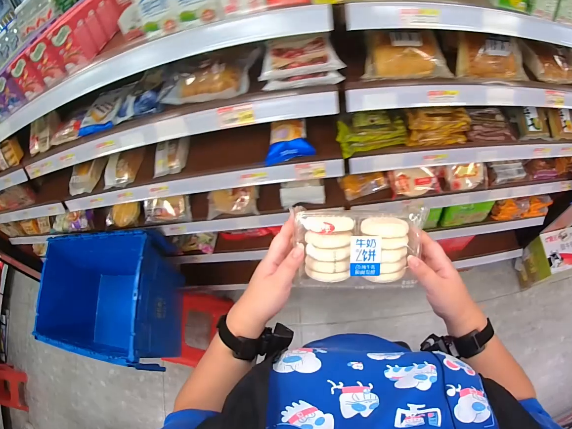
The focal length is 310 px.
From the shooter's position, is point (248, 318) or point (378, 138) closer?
point (248, 318)

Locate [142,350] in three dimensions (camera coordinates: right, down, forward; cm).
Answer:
(-43.1, 39.0, 75.3)

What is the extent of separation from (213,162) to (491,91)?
629 mm

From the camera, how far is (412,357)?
1.021 ft

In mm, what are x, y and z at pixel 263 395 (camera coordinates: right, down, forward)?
(-27, 175, 257)

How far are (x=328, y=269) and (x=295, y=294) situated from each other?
44.92 inches

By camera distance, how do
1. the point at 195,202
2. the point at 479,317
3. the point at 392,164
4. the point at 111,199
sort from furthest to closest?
the point at 195,202, the point at 111,199, the point at 392,164, the point at 479,317

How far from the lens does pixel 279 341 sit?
0.41m

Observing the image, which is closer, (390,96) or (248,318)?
(248,318)

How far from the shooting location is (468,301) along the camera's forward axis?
0.35 meters

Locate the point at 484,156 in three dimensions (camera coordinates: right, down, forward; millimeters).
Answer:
(488, -145, 627)

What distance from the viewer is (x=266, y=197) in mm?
872

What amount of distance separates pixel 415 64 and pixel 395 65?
0.123 feet

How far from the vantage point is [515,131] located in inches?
23.18

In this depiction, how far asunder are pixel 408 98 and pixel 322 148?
0.23 m

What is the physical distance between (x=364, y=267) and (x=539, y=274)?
1214 mm

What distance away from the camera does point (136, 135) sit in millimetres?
579

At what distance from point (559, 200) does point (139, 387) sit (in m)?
2.32

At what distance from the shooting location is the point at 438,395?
0.24 m

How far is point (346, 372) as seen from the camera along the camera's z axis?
0.30m

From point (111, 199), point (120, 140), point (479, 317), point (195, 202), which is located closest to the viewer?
point (479, 317)

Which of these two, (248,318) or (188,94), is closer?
(248,318)

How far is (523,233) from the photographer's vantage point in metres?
1.08
